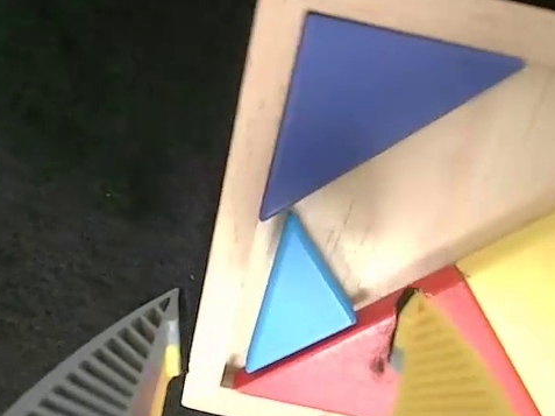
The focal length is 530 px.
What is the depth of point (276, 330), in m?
0.142
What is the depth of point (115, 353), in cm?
10.2
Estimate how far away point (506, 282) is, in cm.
13.0
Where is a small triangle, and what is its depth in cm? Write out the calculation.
Position in the image: (300, 302)
Opposite edges: (265, 291), (355, 317)
Size in pixels = √((355 - 265)² + (317 - 291)²) = 94 px
True size ≈ 2.4 cm
Depth = focal length · true size / size in pixels = 530 · 2.4 / 94 = 13.5 cm
